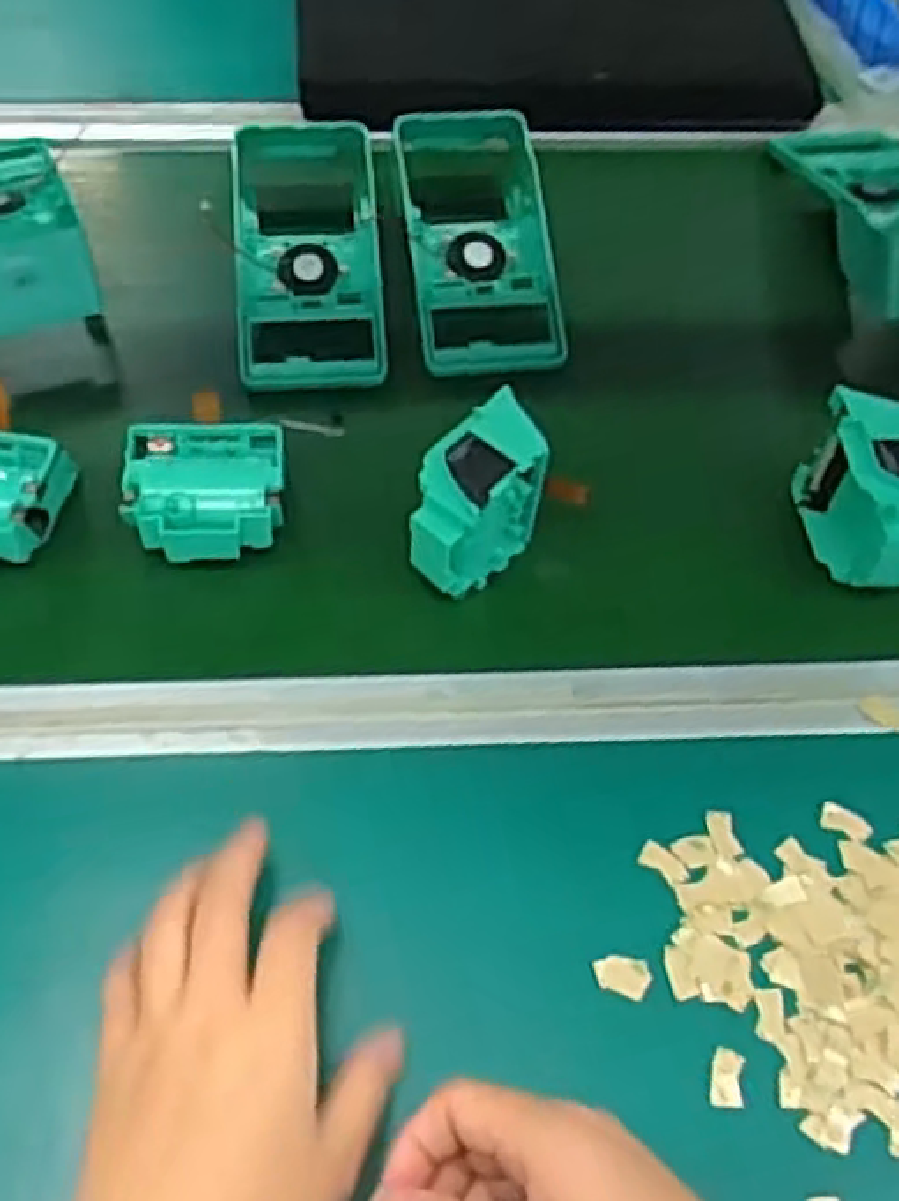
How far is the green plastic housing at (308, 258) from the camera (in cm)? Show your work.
Opposite edges: (301, 122), (315, 389)
True size ~ 15.2 cm
Apparent size = sqrt((315 - 301)**2 + (389 - 122)**2) = 267 px
Focal length ~ 1190 px
Depth = focal length * true size / apparent size = 1190 * 15.2 / 267 = 67.7 cm
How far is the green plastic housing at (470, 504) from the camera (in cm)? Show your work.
Opposite edges: (410, 561), (548, 444)
True size ~ 8.4 cm
Apparent size = sqrt((548 - 410)**2 + (561 - 444)**2) = 181 px
Depth = focal length * true size / apparent size = 1190 * 8.4 / 181 = 55.2 cm
